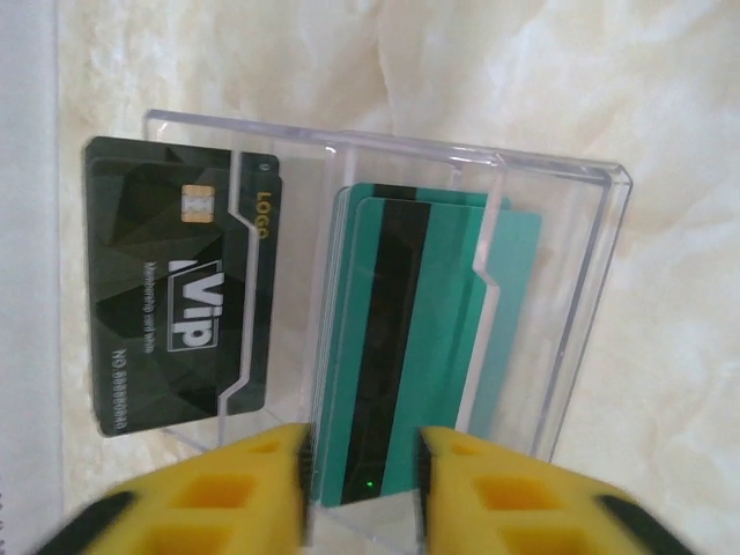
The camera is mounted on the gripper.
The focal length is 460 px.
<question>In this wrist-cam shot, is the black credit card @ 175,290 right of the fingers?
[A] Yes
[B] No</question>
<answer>[B]</answer>
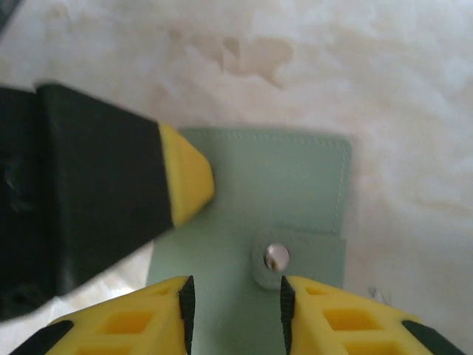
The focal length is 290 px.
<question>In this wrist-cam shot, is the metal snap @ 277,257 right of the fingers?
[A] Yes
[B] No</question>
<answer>[A]</answer>
